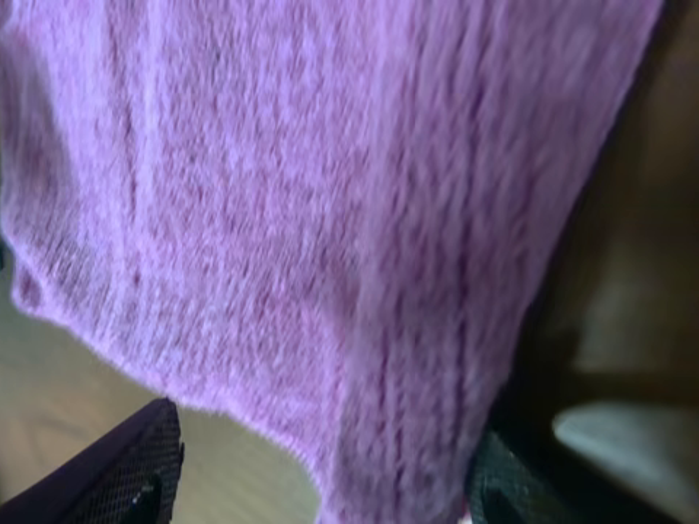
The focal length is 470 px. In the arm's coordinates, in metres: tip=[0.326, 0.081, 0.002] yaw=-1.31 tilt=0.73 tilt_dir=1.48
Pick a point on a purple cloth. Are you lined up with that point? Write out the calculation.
Purple cloth: at (297, 165)
Going straight down, the gripper lands at: (355, 408)
Gap right in the picture ~ -0.024 m
Gap up in the picture ~ 0.053 m
Picture right, in the arm's axes = (cos(yaw), sin(yaw)) = (cos(-1.31), sin(-1.31)) = (0.258, -0.966)
Picture up, in the arm's axes = (-sin(yaw), cos(yaw)) = (0.966, 0.258)
Move = gap right * picture right + gap up * picture up = -0.024 * (0.258, -0.966) + 0.053 * (0.966, 0.258) = (0.045, 0.037) m
Target = tip + move = (0.326, 0.081) + (0.045, 0.037) = (0.371, 0.118) m
Distance to move = sqrt(0.045**2 + 0.037**2) = 0.058 m
Lined up (within 0.02 m)? 0.058 >= 0.02, so no
